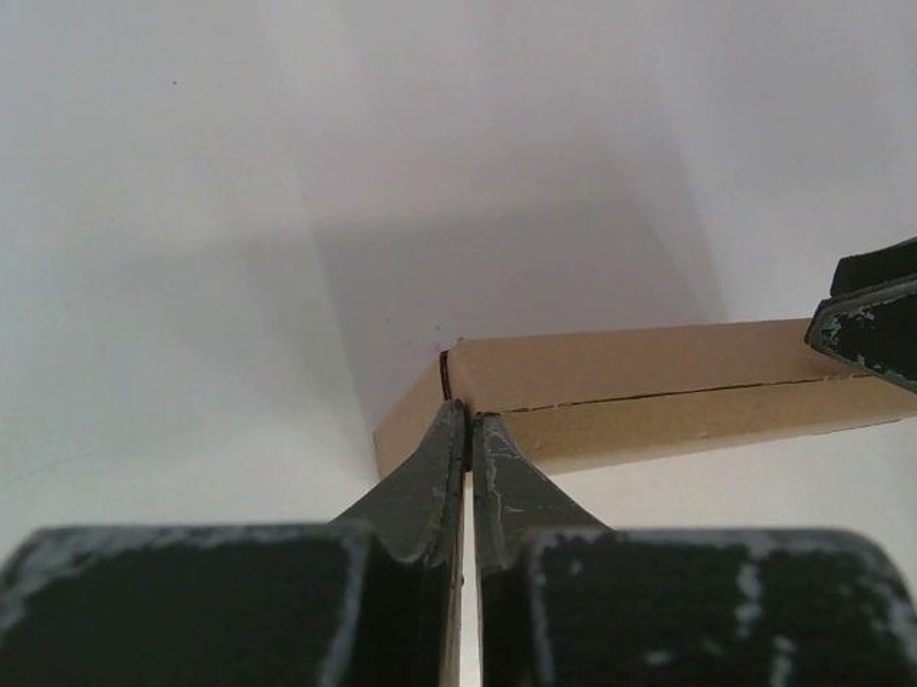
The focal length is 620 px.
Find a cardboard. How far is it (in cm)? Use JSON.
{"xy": [626, 394], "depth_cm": 15.1}
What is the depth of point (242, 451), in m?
0.256
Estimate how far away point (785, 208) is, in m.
0.372
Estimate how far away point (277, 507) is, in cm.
25.6
